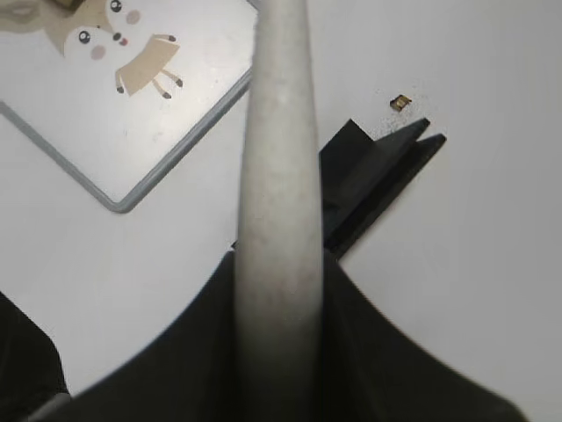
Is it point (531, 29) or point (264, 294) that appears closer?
point (264, 294)

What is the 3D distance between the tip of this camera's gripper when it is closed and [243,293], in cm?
3.9

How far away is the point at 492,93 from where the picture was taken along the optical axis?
0.407 meters

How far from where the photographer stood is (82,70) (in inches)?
14.73

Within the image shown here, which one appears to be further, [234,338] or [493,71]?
[493,71]

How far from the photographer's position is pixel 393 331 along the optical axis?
0.259 ft

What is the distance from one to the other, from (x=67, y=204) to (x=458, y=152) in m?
0.356

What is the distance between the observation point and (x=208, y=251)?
1.269 feet

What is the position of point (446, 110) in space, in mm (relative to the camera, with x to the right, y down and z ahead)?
(152, -79, 404)

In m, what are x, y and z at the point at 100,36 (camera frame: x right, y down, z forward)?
(-0.157, -0.137, 0.375)

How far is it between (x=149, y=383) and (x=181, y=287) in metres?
0.334

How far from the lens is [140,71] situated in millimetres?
378

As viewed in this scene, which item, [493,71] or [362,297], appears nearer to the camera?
[362,297]

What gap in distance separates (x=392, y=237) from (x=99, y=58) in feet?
0.999

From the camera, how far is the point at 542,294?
41.1 centimetres

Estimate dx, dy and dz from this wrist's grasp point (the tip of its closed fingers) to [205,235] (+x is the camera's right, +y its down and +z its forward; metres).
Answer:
(-0.069, 0.011, 0.266)

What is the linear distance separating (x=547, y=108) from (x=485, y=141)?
0.226ft

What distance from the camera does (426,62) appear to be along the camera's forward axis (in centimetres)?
40.2

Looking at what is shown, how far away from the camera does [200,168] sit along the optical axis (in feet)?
1.268

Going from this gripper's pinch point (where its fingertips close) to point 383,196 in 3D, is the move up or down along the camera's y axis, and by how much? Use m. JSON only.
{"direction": "up", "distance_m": 0.024}

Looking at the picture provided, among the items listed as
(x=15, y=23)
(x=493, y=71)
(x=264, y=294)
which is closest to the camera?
(x=264, y=294)

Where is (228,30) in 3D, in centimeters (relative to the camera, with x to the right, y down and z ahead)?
(-4.8, -14.6, 38.4)

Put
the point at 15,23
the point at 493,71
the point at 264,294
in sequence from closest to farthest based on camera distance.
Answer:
the point at 264,294 → the point at 15,23 → the point at 493,71

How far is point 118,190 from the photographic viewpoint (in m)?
0.377

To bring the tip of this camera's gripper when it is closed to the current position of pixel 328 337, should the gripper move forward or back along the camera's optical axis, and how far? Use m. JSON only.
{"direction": "back", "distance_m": 0.037}

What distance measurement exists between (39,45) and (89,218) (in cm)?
15.3

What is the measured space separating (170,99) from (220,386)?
34.3 centimetres
